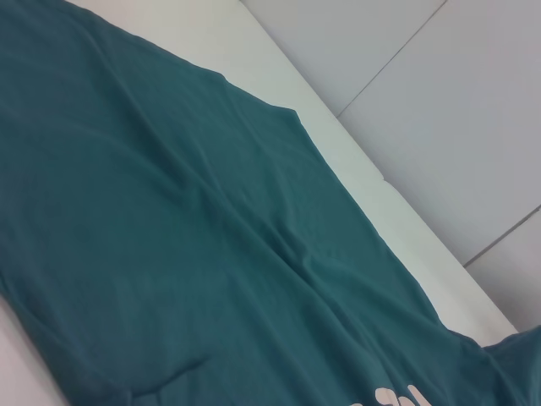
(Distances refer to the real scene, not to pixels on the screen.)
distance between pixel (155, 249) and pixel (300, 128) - 463 mm.
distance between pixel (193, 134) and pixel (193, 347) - 256 mm.
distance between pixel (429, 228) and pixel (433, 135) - 174 mm.
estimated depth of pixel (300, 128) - 750 mm.
